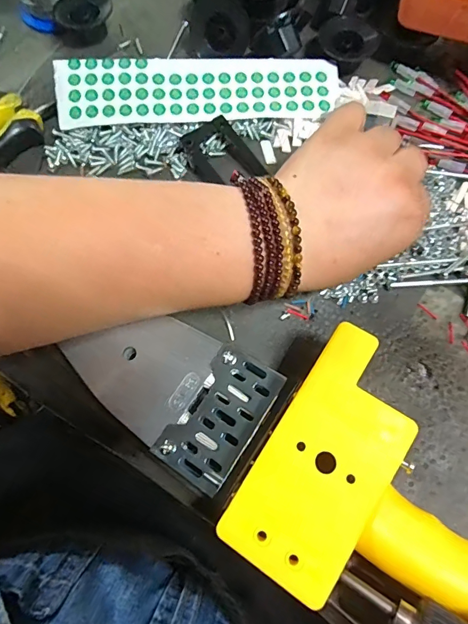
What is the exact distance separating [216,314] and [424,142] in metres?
0.21

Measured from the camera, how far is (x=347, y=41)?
0.33 m

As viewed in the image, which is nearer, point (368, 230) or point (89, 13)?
point (368, 230)

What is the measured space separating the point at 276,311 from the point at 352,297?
0.172 ft

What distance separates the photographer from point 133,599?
0.16 m

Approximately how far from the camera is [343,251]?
0.662ft

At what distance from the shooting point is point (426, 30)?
30.0cm

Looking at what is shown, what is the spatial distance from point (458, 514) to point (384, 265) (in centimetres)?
15.9

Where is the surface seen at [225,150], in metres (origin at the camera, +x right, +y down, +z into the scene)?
(-0.007, -0.126, 0.308)

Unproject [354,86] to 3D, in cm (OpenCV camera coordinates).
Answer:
(9.9, -18.5, 32.3)

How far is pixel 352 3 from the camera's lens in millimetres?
329

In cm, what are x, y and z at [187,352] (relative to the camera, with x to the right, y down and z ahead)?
(-2.8, 2.5, 23.7)

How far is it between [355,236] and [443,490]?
15.8 centimetres

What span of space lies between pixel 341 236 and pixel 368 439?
0.10m

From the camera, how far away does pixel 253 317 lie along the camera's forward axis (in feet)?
0.87

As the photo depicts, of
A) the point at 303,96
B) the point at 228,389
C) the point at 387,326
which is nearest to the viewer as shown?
the point at 228,389

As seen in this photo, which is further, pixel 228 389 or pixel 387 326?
pixel 387 326

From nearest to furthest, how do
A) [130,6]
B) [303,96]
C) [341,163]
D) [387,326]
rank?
1. [341,163]
2. [387,326]
3. [303,96]
4. [130,6]

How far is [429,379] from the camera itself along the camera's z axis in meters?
0.24

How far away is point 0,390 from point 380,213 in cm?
92.7

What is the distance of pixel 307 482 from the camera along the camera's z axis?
0.19 metres

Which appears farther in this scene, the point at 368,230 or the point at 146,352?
the point at 146,352

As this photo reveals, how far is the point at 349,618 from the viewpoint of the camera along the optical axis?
21.0cm
